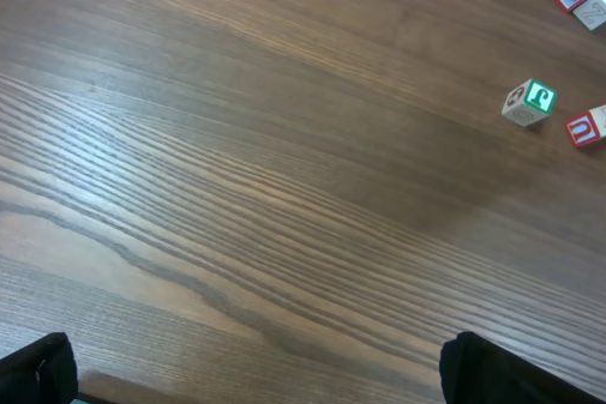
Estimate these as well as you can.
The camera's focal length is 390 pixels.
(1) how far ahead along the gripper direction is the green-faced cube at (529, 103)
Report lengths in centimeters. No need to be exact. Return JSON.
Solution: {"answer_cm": 31}
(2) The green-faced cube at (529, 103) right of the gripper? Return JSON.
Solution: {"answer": true}
